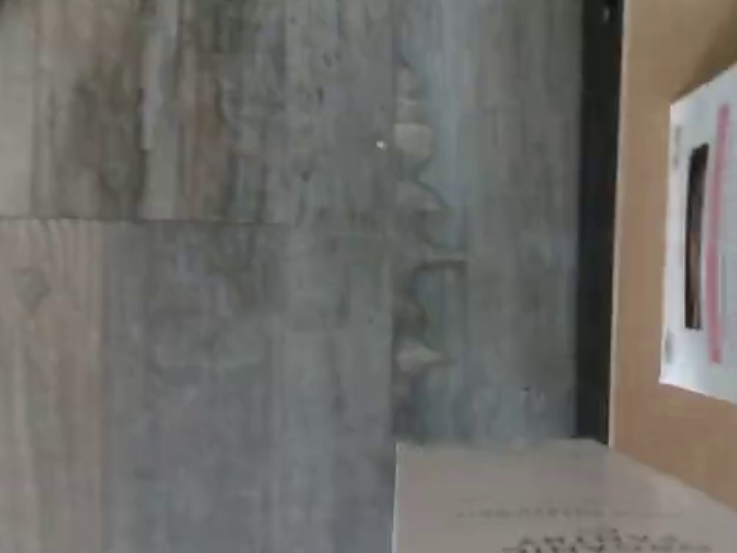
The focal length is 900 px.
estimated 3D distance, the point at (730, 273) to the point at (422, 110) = 0.193m
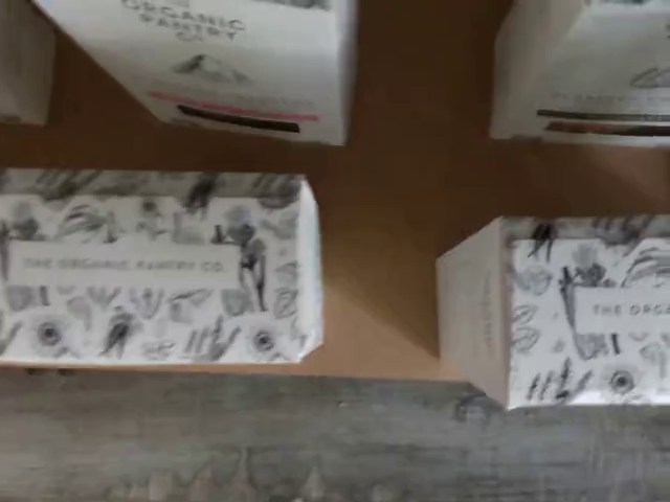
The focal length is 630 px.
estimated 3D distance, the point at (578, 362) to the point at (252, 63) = 0.183m
